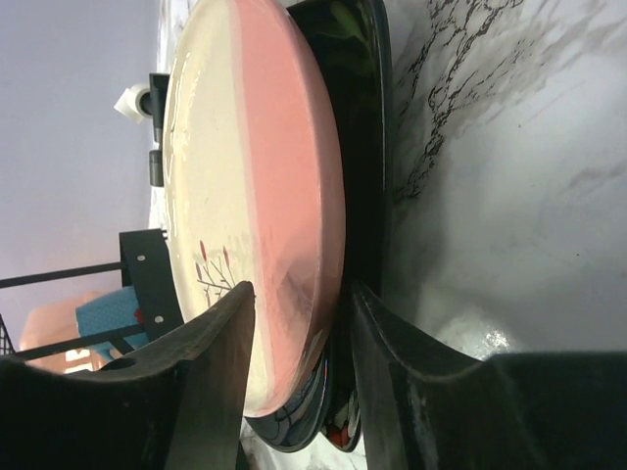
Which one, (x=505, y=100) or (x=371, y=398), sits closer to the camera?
(x=371, y=398)

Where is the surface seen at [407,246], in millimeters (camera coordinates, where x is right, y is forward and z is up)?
(38, 161, -4)

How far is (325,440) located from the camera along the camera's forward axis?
24.5cm

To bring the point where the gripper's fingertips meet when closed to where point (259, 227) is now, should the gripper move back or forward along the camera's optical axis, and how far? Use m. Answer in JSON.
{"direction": "forward", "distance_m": 0.019}

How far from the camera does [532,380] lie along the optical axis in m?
0.033

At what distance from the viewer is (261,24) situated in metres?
0.144

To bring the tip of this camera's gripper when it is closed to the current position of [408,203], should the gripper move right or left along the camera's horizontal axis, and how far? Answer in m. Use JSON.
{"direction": "right", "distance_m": 0.044}

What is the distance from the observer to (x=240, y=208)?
0.610 feet

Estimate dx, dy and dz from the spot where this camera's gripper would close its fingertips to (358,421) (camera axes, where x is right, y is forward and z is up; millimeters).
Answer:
(24, 14, -59)

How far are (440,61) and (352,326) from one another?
0.097 m

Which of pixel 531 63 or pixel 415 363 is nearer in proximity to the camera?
pixel 415 363

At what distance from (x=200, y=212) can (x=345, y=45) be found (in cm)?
13.9

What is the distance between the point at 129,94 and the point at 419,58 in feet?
1.407

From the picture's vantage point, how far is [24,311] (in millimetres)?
792

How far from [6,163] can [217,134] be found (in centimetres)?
50.5

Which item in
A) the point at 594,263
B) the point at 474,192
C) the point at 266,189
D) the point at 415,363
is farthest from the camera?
the point at 266,189

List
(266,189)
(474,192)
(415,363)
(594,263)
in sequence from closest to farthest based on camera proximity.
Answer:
(415,363) → (594,263) → (474,192) → (266,189)

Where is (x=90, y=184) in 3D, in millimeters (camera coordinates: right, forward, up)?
(-363, 614, 85)

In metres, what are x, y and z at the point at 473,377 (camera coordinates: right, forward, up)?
(0.016, 0.039, -0.014)

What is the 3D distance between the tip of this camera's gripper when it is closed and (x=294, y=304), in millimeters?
8

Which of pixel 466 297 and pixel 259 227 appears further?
pixel 259 227

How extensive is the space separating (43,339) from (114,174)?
0.277 m

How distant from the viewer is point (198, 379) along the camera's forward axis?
0.077 m

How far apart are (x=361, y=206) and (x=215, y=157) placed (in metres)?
0.098

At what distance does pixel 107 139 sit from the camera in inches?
22.21

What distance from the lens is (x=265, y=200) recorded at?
6.29 inches

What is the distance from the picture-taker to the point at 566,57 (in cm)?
10.1
